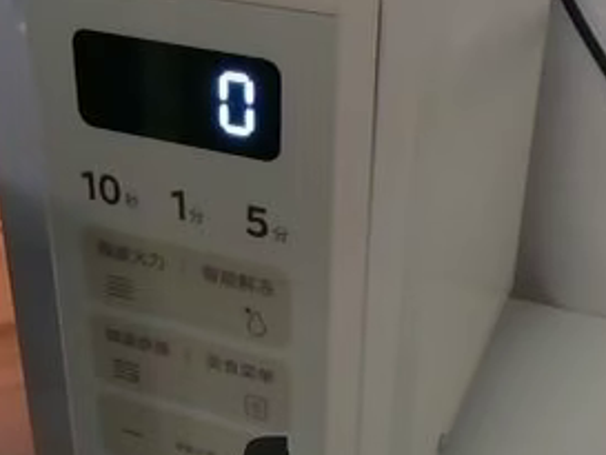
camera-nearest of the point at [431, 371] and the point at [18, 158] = The point at [18, 158]
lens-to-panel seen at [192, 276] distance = 8.8 inches
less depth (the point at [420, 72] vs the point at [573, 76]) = The point at [420, 72]
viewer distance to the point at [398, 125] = 8.7 inches
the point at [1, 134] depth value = 9.1 inches
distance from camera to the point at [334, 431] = 9.1 inches
